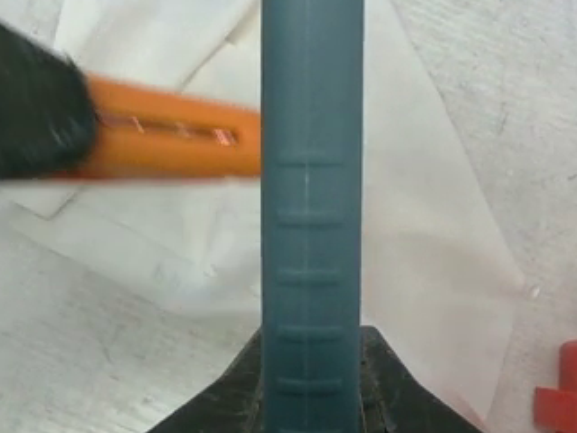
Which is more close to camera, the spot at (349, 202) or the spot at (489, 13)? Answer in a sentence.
It's the spot at (349, 202).

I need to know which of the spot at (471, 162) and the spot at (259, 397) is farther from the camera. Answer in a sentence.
The spot at (471, 162) is farther.

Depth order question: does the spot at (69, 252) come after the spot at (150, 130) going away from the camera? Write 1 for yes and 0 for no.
1

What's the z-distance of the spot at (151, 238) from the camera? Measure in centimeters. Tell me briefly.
Estimated at 29.3 centimeters.

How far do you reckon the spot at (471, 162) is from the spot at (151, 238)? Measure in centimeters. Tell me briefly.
Around 13.5 centimeters.

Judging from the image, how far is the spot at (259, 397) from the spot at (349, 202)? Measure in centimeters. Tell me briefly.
roughly 3.8 centimeters

